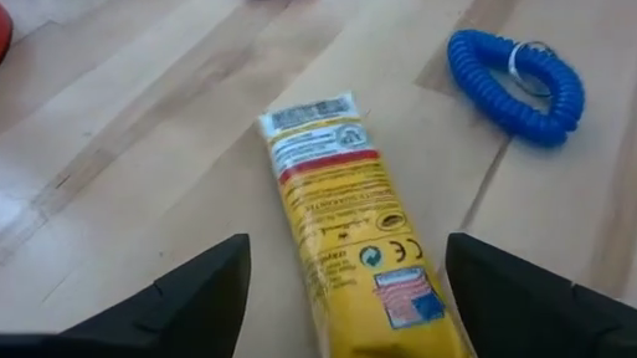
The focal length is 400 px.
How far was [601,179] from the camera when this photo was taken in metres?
0.130

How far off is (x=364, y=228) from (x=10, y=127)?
0.154m

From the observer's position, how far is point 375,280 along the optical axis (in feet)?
0.315

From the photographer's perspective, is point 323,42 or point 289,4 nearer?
point 323,42

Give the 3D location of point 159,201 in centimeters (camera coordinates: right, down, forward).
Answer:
(-5.4, 0.8, 13.6)

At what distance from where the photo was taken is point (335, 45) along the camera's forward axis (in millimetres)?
180

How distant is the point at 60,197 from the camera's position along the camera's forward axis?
0.459ft

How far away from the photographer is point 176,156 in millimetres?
148

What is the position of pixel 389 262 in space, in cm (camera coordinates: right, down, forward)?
(1.7, 2.1, 9.9)

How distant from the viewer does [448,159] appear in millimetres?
139

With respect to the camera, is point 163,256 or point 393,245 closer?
point 393,245

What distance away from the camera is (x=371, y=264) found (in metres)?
0.098

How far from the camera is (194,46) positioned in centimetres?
18.7

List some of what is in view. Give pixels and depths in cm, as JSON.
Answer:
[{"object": "yellow rectangular pack", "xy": [355, 260], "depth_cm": 9.9}]

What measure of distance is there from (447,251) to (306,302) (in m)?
0.041

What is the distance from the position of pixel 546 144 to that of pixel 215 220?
11.5cm

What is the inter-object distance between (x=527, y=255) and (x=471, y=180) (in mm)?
29

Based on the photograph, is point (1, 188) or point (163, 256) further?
point (1, 188)
